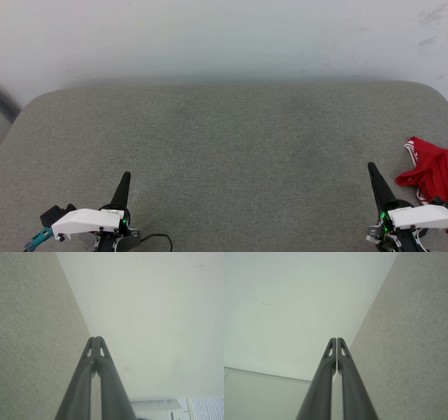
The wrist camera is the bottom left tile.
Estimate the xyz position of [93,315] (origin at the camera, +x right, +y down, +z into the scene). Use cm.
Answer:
(-10.2, -11.4, 66.6)

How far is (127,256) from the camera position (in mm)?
503

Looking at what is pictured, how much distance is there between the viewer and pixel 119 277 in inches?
21.70

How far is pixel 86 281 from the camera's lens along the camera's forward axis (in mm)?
554

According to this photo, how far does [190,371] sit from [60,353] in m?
1.05

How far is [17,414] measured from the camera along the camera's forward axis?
0.484 ft

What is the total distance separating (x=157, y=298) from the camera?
623 mm

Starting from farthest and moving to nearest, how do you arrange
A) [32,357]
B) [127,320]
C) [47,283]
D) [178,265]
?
1. [127,320]
2. [178,265]
3. [47,283]
4. [32,357]

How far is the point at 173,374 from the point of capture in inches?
39.85

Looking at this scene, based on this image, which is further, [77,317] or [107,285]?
[107,285]

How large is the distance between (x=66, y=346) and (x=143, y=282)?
47.6cm

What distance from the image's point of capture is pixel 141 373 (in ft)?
3.27

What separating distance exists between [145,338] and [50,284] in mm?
638

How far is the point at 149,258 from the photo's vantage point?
511mm

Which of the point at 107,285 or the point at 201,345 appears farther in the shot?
the point at 201,345

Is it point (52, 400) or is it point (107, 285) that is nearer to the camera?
point (52, 400)

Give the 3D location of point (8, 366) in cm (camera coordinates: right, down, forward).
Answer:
(-13.0, 3.8, 14.1)

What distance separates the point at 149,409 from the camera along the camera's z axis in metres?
1.23

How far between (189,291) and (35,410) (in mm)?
734

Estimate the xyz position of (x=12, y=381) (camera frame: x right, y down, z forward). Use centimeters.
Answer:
(-12.7, 5.9, 14.4)

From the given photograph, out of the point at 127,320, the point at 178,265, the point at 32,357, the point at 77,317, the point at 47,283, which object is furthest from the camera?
the point at 127,320

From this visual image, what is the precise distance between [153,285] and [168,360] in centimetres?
56.9

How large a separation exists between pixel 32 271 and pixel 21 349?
0.15m
